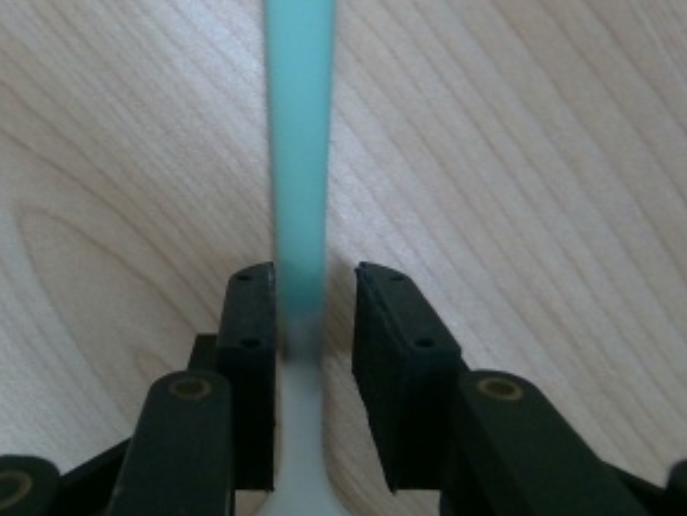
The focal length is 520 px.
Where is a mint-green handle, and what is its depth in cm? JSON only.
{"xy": [303, 212], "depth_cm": 10.5}
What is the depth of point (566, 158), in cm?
11.5
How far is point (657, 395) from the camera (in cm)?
12.2
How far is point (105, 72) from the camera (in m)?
0.108
